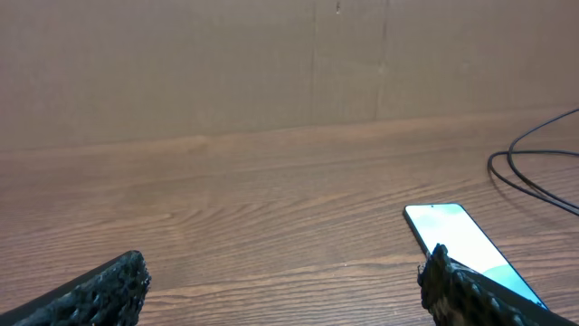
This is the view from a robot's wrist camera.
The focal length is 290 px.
Judging by depth only, is the point at (204, 224) nearer to the viewer than the brown wall seen at (270, 62)? Yes
How far back from the lens is the point at (278, 50)? In inches, please. 22.0
What's the distance to the point at (63, 234) from the camera position? In inches, please. 14.0
Measure the straight-line distance from the point at (63, 234) to the brown wall seen at (270, 62). In inches, please. 16.8
Now determine: the point at (422, 133) or the point at (137, 23), which is farther from the camera? point at (422, 133)
By what amount is the point at (518, 68) deeper than the point at (473, 295)? In inches, please. 23.1
